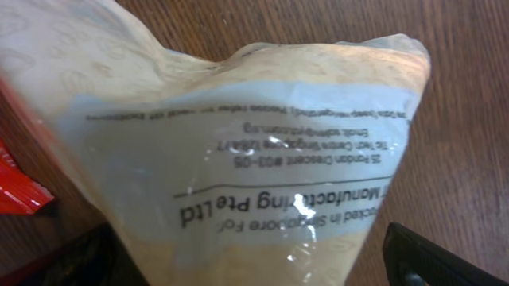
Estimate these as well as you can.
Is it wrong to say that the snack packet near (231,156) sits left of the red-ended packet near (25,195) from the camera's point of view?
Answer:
yes
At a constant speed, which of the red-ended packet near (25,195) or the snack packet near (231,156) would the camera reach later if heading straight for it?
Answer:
the red-ended packet
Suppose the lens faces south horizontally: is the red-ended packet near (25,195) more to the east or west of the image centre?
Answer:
east
